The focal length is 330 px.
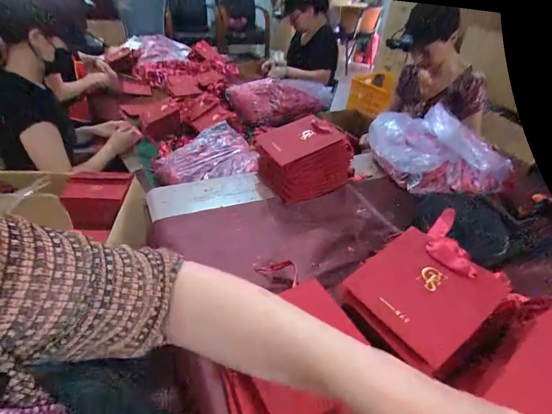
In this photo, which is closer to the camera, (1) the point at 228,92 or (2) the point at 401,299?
(2) the point at 401,299

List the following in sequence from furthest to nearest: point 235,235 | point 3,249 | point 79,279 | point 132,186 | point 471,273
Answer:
point 132,186 → point 235,235 → point 471,273 → point 79,279 → point 3,249

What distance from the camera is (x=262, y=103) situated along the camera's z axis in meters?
1.395

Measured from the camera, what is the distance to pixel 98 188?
0.796 metres

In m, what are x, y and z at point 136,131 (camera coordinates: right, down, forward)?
(-0.540, -0.291, 1.279)

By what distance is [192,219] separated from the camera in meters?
0.608

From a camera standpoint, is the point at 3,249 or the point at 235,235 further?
the point at 235,235

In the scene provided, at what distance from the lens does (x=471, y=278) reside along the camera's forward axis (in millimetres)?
403

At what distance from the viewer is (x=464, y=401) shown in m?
0.189

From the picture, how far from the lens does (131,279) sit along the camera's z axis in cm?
25.5

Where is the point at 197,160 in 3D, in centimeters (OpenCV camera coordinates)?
(-24.8, -14.7, 104.5)

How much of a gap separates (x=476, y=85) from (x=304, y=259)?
97.0 cm

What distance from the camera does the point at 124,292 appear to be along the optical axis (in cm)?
24.6

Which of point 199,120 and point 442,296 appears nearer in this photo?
point 442,296

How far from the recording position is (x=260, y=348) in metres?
0.269

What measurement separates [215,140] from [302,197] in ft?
1.843

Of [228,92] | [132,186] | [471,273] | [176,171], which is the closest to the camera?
[471,273]

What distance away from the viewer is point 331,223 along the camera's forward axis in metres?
0.668

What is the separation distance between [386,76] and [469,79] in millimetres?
1518

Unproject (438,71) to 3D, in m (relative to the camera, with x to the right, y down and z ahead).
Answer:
(0.590, -0.495, 1.214)

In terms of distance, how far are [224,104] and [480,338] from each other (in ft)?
3.791

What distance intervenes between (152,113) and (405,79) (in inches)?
40.13
